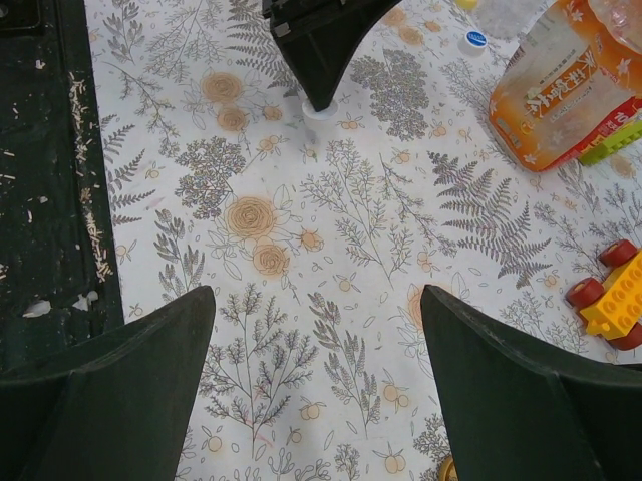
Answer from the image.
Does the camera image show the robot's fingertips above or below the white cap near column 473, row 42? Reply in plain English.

In the camera image, the robot's fingertips are below the white cap near column 473, row 42.

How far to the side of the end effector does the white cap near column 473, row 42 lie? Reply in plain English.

Measured left/right from the fingertips, the white cap near column 473, row 42 sits 7.1 in right.

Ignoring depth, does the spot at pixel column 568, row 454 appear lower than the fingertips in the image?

Yes.

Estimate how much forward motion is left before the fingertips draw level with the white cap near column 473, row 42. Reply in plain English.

The forward offset of the white cap near column 473, row 42 from the gripper's fingertips along the approach axis is 15.7 in.

